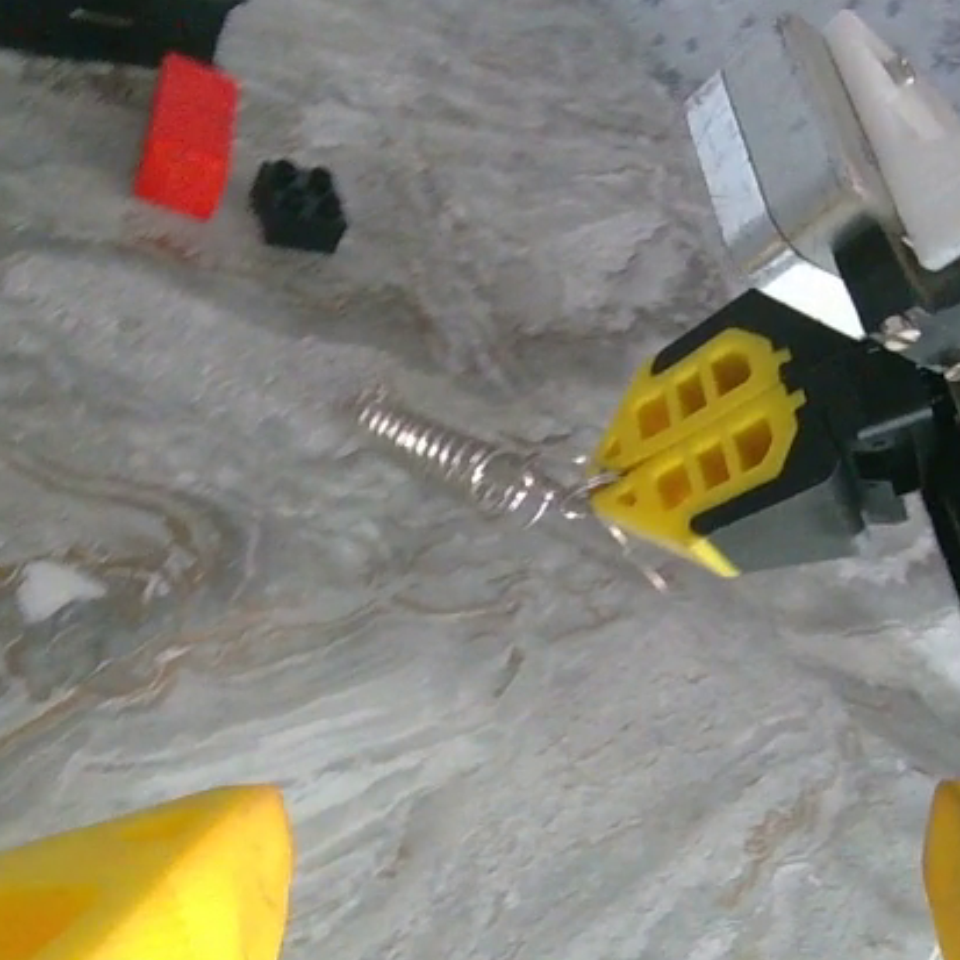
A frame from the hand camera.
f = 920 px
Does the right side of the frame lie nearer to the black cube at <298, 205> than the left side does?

no

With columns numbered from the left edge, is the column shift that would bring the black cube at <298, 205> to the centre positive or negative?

positive

